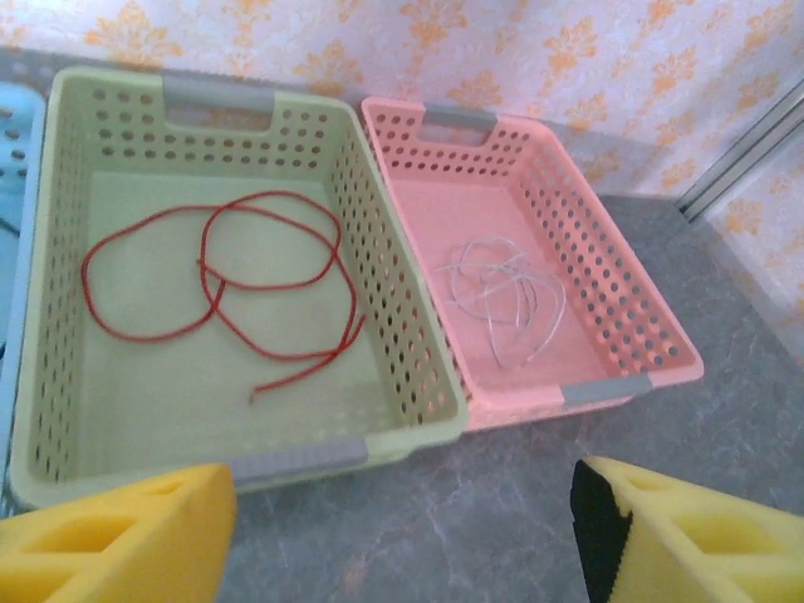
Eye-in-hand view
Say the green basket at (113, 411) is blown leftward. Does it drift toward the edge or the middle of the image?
the edge
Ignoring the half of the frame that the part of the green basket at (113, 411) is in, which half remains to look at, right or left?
right
